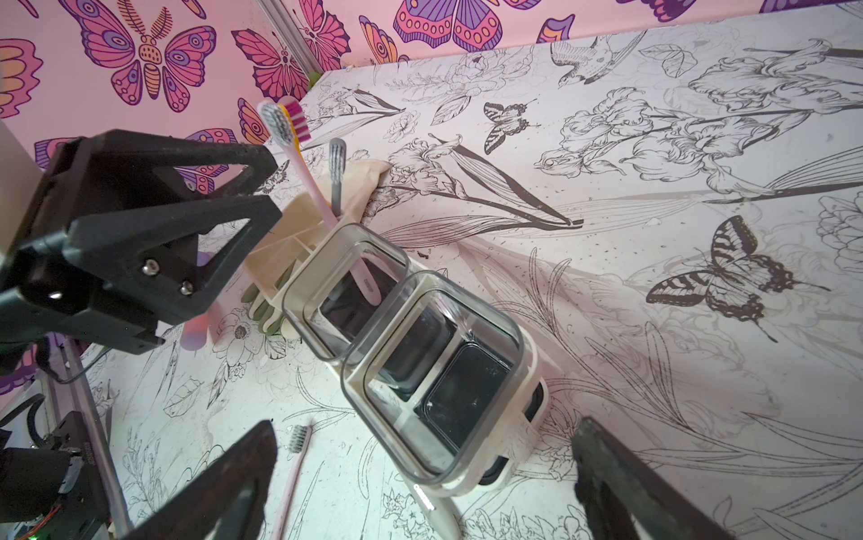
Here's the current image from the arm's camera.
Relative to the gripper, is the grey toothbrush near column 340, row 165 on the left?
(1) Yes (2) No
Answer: 1
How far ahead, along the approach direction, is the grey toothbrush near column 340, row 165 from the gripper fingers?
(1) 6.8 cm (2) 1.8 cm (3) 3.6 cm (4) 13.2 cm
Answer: 4
